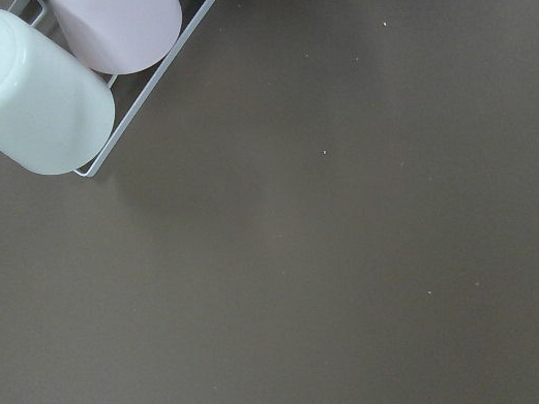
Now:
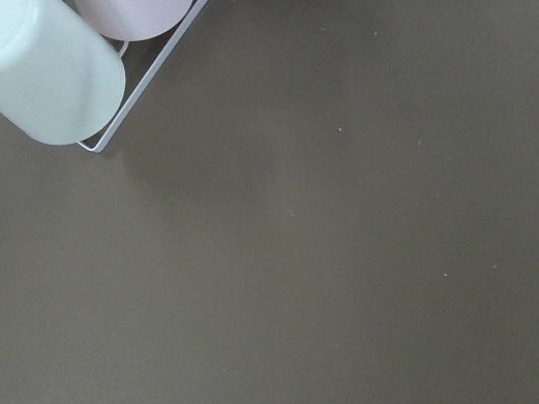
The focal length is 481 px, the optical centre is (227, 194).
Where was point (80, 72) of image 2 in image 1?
[69, 108]
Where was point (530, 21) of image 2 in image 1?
[506, 44]
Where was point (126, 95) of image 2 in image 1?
[116, 123]
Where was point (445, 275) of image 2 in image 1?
[429, 292]
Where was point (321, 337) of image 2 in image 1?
[310, 354]
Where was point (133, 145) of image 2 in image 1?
[125, 169]
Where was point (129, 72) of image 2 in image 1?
[119, 99]
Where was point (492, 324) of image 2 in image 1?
[477, 340]
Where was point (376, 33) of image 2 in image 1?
[357, 58]
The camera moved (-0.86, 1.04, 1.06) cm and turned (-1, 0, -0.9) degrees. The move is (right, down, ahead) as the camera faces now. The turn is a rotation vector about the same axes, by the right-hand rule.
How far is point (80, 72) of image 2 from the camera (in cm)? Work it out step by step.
Match in image 1: (69, 108)
Lens distortion: small
Corrected for the turn = (69, 108) rotated by (1, 0, 0.9) degrees = (70, 97)
Parallax in y = 97 − 72 = 25 px
Pixels from centre = 97 − 194 = -97 px
Depth = (focal length × move down − pixels from centre × move ahead) ÷ parallax = (481 × 1.04 − (-97) × 1.06) ÷ 25 = (500.24 − (-102.82)) ÷ 25 = 603.06 ÷ 25 = 24.1 cm
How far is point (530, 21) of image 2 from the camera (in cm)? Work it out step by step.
Match in image 1: (506, 44)
Lens distortion: small
Corrected for the turn = (506, 44) rotated by (1, 0, 0.9) degrees = (510, 39)
Parallax in x = 510 − 530 = -20 px
Pixels from centre = 510 − 227 = 283 px
Depth = (focal length × move right − pixels from centre × move ahead) ÷ parallax = (481 × (-0.86) − 283 × 1.06) ÷ (-20) = (-413.66 − 299.98) ÷ (-20) = -713.64 ÷ (-20) = 35.7 cm
